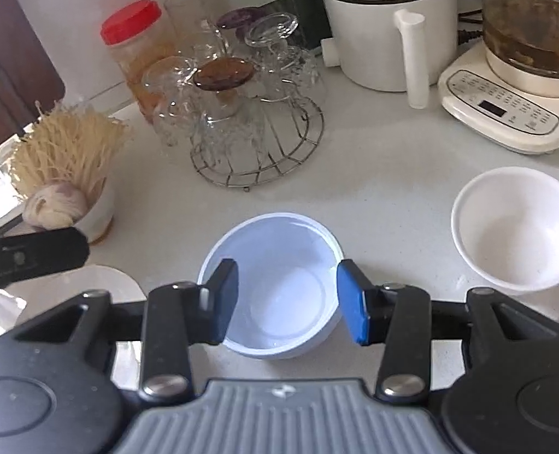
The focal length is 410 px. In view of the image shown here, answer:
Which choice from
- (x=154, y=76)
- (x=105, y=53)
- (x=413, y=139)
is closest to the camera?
(x=154, y=76)

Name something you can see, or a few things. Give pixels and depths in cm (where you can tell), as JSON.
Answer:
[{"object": "white bowl", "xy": [520, 228], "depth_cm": 32.6}, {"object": "pale blue bowl", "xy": [274, 326], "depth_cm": 34.4}, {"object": "white plate", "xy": [106, 282]}]

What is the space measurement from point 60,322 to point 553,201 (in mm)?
357

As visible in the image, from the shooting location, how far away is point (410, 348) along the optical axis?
0.231ft

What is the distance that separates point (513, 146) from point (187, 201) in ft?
1.179

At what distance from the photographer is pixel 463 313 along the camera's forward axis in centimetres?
8.9

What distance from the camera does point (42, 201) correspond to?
15.02 inches

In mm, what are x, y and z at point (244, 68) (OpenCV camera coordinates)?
(-33, -147, 356)

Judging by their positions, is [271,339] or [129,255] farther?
[129,255]

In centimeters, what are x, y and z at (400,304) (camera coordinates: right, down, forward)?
(2.8, 1.9, 9.1)

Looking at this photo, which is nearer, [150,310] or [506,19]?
[150,310]

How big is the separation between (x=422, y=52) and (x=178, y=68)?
0.252 meters

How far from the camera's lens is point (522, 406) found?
0.162 feet

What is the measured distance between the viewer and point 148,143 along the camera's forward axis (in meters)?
0.549

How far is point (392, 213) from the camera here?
0.378 metres

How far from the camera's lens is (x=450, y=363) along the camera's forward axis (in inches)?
10.09

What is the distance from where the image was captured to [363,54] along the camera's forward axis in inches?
17.48

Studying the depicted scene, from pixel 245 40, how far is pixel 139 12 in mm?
172
